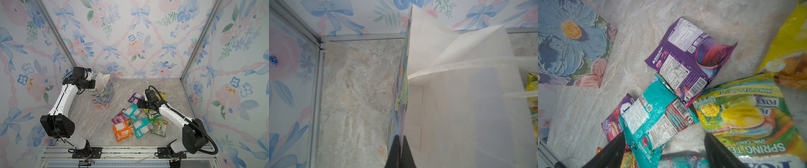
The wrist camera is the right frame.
**Camera distance of the purple packet at column 688, row 58? No need to be exact.**
Somewhere near 0.18 m.

**whats the distance gripper tips -> the teal packet at column 654, row 116
No need to be exact.**
The gap is 0.11 m.

**Lining up with the purple packet at column 688, row 58 — what's the left/right and up/down move for the gripper? No need to be exact.**
Just 0.05 m to the right and 0.05 m up.

